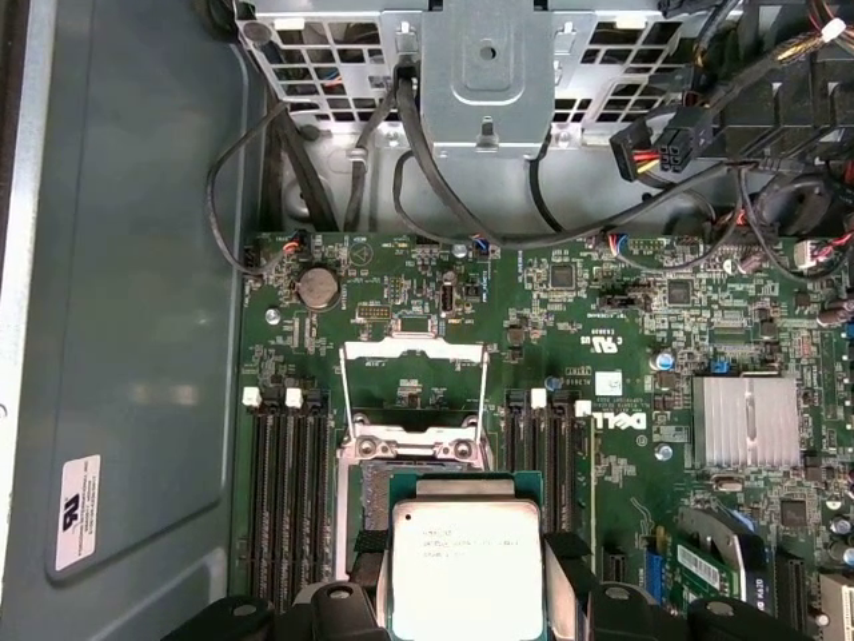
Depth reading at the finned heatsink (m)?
0.24 m
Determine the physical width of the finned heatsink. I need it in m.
0.05 m
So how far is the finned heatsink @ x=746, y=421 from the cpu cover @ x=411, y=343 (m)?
0.16 m
